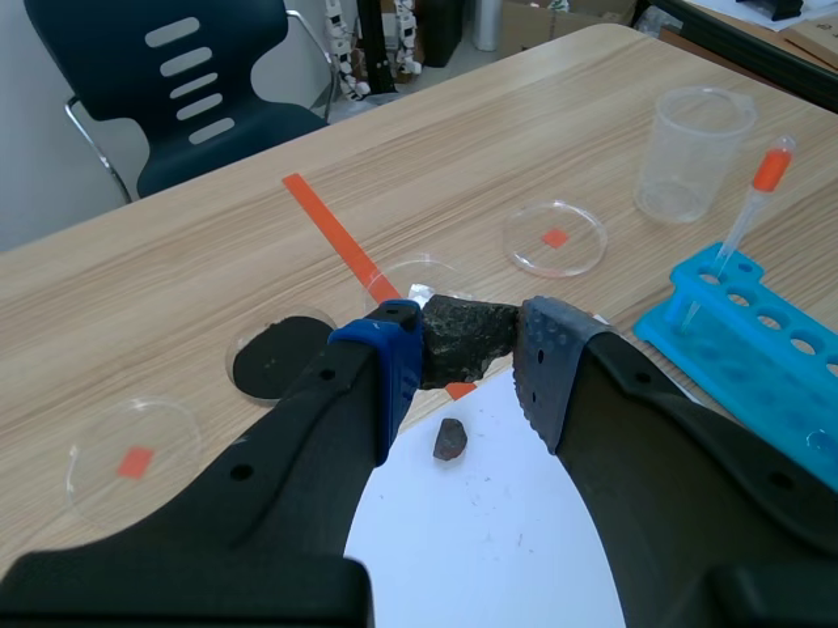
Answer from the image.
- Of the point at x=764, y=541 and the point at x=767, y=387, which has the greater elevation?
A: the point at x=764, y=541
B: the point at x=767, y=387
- A
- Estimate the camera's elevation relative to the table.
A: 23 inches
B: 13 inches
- B
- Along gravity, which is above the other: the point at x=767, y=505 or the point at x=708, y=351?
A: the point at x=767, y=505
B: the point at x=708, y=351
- A
